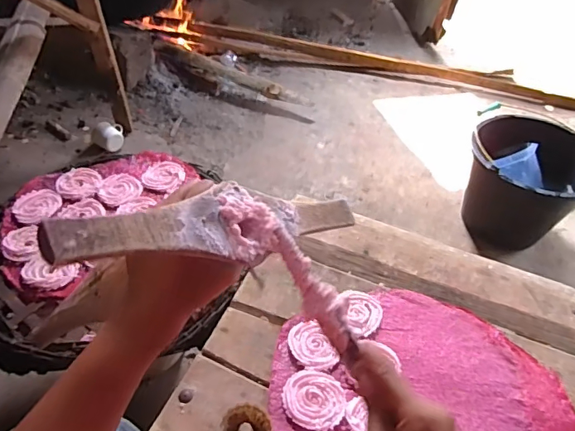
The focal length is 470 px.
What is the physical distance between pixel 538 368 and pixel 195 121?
1304 millimetres

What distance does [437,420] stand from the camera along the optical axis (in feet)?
1.045

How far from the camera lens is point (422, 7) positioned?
80.98 inches

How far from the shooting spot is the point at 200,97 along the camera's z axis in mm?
1795

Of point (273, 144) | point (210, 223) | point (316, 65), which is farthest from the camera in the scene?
point (316, 65)

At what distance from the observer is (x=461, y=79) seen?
1.903 meters

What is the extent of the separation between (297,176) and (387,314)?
2.572ft

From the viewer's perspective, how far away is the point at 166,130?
5.238ft

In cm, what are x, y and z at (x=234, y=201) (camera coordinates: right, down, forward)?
(-4.1, -1.0, 36.2)

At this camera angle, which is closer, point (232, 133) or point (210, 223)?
point (210, 223)

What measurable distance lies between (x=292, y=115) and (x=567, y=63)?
131.0 centimetres

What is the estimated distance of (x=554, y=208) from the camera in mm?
1175

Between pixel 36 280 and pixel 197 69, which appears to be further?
pixel 197 69

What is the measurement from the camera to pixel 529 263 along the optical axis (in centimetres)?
126.9

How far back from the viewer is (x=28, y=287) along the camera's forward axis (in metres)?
0.696

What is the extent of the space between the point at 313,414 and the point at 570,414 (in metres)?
0.339

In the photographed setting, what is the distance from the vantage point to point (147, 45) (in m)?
1.801

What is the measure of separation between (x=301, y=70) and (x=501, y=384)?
1.526 meters

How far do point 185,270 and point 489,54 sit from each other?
2.081m

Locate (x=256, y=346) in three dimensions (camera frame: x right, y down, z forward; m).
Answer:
(-0.043, 0.183, 0.651)

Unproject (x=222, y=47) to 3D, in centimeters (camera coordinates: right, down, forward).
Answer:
(-27.4, -70.6, 200.7)

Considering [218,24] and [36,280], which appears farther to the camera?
[218,24]

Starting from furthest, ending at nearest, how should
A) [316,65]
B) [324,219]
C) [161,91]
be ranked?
[316,65]
[161,91]
[324,219]
